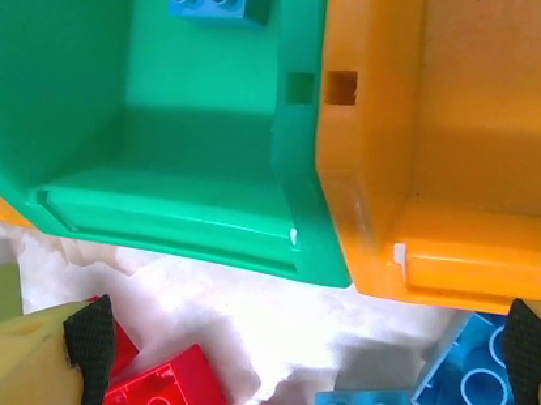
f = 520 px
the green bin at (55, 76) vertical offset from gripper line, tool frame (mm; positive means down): -12
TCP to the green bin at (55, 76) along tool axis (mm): 104
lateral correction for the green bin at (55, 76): left
